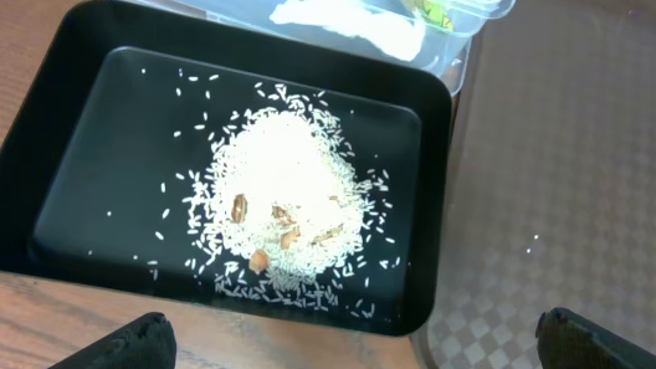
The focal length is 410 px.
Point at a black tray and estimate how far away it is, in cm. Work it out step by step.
Pixel: (90, 155)
Opposite edges: (12, 127), (441, 202)
Size in the image = √((441 - 12)² + (202 - 127)²) = 436 px
Actual size ≈ 27.4 cm
Distance from the camera = focal length × actual size / size in the image = 410 × 27.4 / 436 = 25.8 cm
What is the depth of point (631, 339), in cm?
30.1
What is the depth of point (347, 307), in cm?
27.8
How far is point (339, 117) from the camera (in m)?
0.319
